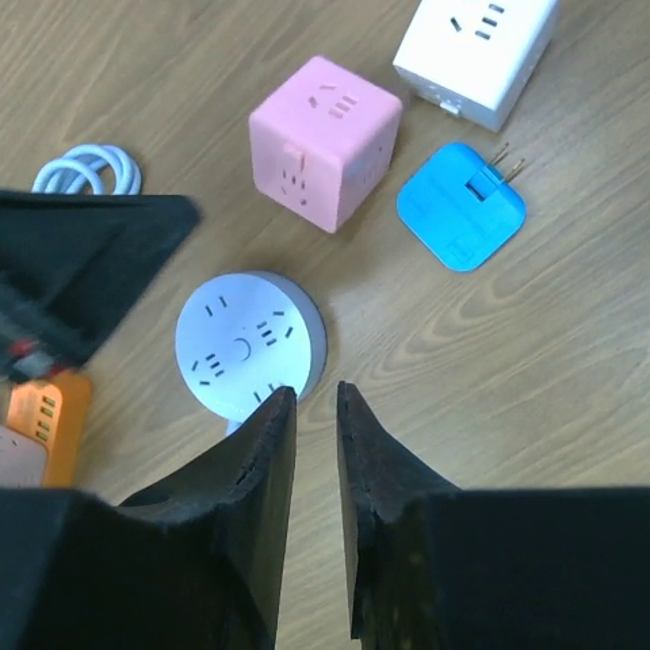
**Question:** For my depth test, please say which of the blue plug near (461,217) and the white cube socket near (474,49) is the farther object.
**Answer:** blue plug

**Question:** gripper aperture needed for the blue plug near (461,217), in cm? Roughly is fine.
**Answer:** 7

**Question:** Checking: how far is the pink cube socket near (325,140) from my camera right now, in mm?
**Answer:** 260

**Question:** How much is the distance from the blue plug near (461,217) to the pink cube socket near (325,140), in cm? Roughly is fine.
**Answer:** 10

